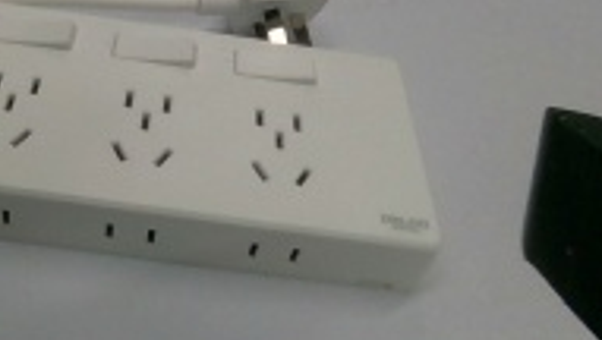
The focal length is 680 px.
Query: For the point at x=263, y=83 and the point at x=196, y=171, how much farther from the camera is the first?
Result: 3.3cm, approximately.
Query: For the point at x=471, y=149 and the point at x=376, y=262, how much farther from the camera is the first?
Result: 6.6cm, approximately.
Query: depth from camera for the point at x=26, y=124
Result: About 20.0cm from the camera.
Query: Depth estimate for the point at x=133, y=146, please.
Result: Maybe 20.7cm.
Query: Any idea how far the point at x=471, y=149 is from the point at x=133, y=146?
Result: That's roughly 13.9cm.
